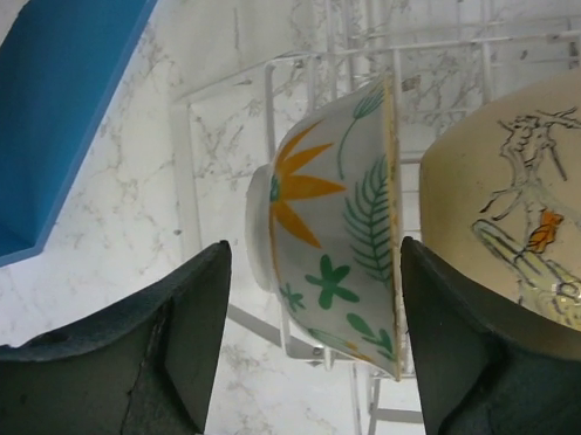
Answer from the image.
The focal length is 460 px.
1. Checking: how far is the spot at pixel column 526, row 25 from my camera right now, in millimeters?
Roughly 307 millimeters.
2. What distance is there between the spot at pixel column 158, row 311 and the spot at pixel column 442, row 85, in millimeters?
Straight line: 296 millimeters.
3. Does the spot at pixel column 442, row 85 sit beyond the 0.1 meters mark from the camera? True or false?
true
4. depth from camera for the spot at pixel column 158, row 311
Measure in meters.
I'd estimate 0.091 meters.
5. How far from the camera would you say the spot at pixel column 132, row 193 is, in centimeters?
Looks like 40.4 centimeters.
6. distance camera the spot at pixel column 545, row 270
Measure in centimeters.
13.4 centimeters from the camera.
